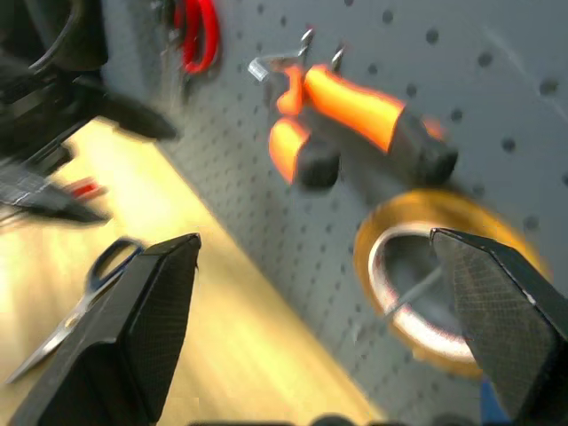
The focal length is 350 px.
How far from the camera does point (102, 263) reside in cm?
40.1

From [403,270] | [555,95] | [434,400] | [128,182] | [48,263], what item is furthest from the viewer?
[128,182]

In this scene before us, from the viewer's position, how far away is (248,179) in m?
0.327

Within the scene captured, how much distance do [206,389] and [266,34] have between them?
0.299 meters

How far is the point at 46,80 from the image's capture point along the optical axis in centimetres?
20.2

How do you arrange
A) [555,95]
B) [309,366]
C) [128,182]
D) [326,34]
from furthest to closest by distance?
1. [128,182]
2. [309,366]
3. [326,34]
4. [555,95]

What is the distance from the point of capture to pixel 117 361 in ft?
0.201

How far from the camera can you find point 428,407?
254 millimetres

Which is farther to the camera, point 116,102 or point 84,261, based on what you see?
point 84,261

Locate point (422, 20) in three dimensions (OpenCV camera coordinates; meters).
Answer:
(0.059, -0.080, 0.144)

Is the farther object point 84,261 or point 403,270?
point 84,261

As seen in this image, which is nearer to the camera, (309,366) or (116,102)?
(116,102)

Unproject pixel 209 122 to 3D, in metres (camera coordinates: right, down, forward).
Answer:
(-0.070, -0.089, 0.347)

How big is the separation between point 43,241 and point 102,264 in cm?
8.9

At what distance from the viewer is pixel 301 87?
19.4 cm

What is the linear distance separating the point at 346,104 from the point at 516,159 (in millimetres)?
76

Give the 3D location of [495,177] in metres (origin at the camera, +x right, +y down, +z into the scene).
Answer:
(0.091, -0.015, 0.146)

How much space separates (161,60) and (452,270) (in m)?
0.368

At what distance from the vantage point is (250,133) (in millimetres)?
288

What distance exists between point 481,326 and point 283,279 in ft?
0.912

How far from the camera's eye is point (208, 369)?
13.00 inches

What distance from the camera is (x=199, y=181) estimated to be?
1.444 ft

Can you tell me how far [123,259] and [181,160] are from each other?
5.77 inches
